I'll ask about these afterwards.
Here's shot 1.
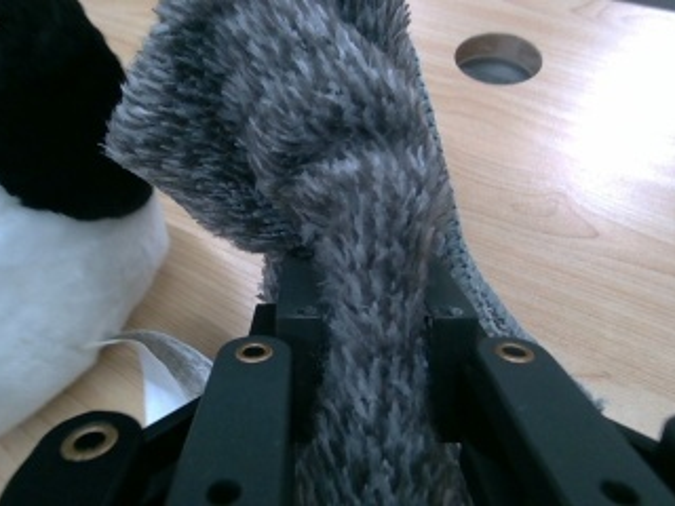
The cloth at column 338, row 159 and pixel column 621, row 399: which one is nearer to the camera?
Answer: The cloth at column 338, row 159.
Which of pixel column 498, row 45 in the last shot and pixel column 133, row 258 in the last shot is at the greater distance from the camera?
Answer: Pixel column 498, row 45 in the last shot.
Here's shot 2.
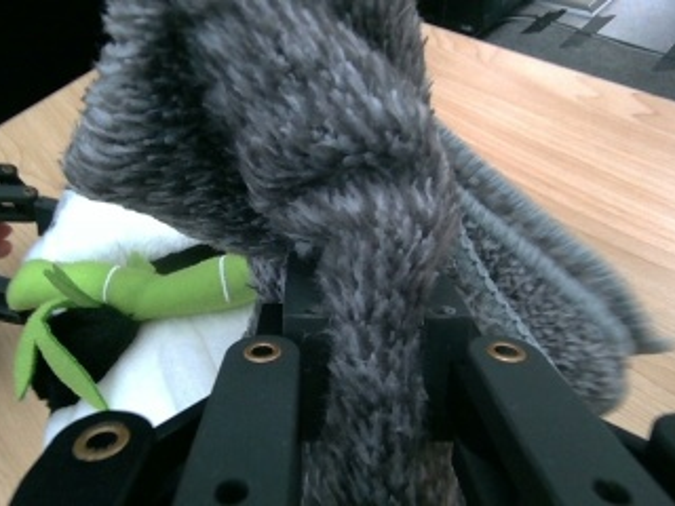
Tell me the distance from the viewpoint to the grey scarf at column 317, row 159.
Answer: 0.073 m.
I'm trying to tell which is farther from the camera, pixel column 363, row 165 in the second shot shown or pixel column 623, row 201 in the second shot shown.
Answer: Pixel column 623, row 201 in the second shot shown.
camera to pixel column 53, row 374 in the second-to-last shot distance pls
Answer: 0.162 m.
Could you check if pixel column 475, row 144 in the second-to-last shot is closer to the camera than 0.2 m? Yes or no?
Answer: No.
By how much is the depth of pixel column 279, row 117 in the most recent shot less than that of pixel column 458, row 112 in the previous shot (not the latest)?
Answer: 0.180 m.
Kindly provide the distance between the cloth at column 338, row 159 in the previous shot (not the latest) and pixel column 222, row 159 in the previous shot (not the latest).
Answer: 0.025 m.
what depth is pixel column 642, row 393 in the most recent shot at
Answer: 0.215 m.
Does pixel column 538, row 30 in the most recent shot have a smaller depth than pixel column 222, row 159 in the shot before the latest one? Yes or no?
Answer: No.
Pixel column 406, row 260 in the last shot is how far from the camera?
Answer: 0.074 m.
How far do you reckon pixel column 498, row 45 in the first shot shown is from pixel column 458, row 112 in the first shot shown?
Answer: 0.074 m.
